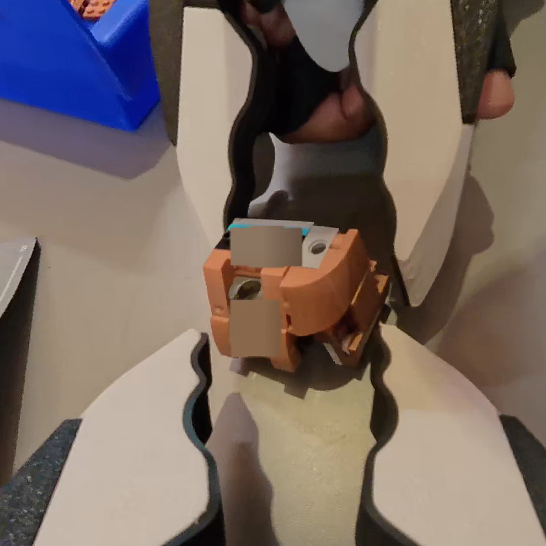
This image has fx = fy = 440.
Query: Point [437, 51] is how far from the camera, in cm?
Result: 13 cm
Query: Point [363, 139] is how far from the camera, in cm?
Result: 23 cm
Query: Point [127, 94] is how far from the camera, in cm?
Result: 23 cm
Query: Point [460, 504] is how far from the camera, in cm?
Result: 6 cm
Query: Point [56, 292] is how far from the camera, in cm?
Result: 21 cm
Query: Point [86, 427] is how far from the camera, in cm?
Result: 9 cm
